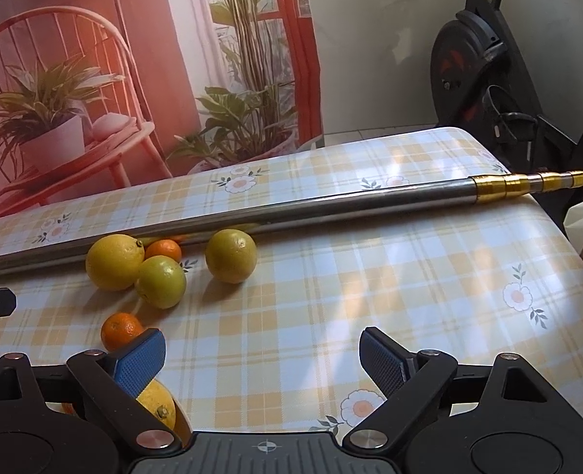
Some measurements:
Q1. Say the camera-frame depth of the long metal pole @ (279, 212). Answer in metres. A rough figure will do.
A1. 0.35 metres

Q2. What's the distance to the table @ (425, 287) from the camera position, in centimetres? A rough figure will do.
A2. 29 centimetres

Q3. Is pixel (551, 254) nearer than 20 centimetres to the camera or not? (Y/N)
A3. N

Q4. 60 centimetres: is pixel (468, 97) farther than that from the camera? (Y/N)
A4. Y

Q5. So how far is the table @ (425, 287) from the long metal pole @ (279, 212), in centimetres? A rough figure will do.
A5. 15 centimetres

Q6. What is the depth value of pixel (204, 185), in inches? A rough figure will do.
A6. 18 inches

